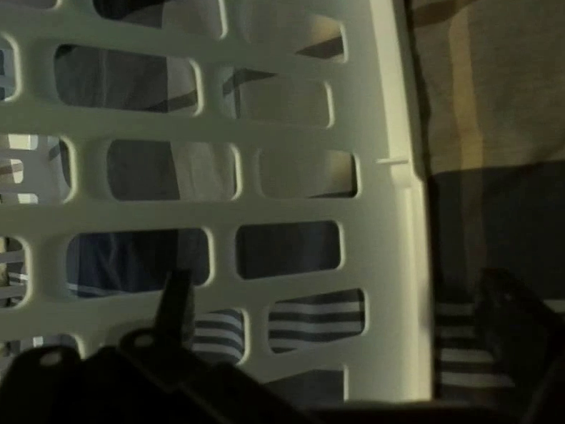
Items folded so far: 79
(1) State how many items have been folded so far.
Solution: So far, 79 items have been folded.
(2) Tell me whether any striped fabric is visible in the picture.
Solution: Yes, there is striped fabric in view.
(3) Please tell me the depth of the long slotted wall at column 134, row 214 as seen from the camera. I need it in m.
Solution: Approximately 0.189 m.
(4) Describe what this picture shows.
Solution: A pale plastic panel with rows of rounded rectangular slots, like the side of a laundry basket, stands in front of patterned fabric, with dark gripper parts along the bottom.
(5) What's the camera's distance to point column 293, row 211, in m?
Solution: Approximately 0.239 m.
